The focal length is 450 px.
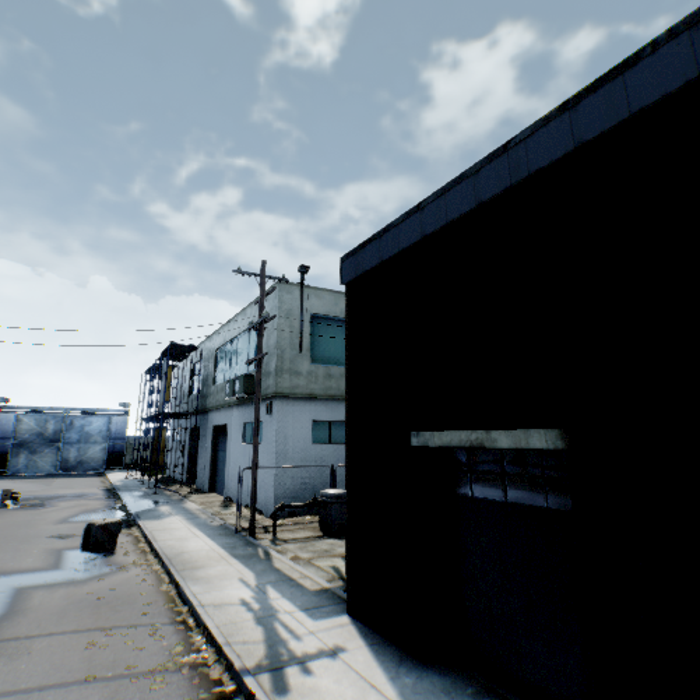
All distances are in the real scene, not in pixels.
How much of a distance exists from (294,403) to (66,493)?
18.5m

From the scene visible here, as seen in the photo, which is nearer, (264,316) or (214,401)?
(264,316)

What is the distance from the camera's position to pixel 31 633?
798 cm

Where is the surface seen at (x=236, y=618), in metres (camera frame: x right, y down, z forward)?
(-2.09, 4.86, 8.35)

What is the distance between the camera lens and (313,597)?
953 centimetres

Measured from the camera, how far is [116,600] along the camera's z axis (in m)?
9.70

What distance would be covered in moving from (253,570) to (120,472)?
36.5 m

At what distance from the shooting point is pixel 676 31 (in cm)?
441

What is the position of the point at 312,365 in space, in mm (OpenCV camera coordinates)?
(-1745, 658, 19922)

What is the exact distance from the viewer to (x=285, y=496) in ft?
60.7

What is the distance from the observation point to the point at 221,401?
25957mm

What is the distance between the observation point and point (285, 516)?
18353 millimetres

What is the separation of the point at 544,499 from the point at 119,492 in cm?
2736

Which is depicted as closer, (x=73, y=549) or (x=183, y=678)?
(x=183, y=678)

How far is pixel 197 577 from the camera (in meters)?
10.7

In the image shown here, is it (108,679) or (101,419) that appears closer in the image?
(108,679)

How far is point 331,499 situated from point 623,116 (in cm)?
1487

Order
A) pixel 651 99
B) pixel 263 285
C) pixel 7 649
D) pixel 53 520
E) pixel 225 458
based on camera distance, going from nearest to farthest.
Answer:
pixel 651 99, pixel 7 649, pixel 263 285, pixel 53 520, pixel 225 458

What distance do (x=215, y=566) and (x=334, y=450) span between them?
8.86 m

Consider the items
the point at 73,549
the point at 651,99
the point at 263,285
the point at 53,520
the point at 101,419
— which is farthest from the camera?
the point at 101,419

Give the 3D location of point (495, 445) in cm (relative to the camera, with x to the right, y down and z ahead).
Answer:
(186, 122, 598)

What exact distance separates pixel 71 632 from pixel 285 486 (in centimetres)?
1073

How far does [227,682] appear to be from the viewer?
6530 mm
